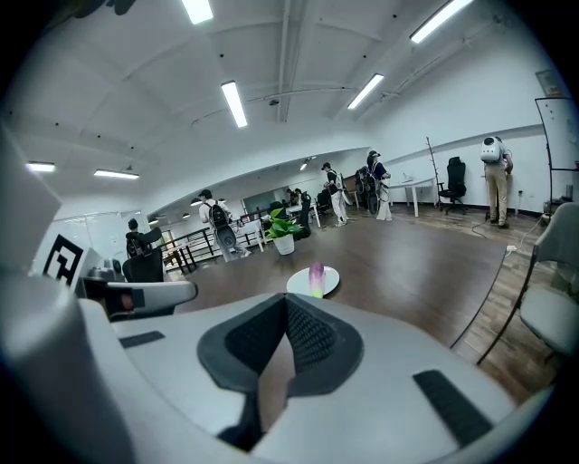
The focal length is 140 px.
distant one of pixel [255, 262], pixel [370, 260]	pixel [255, 262]
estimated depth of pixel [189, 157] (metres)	3.192
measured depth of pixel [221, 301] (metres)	0.414
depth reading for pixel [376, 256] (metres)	0.414
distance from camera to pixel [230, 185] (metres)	4.553
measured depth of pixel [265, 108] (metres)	2.899
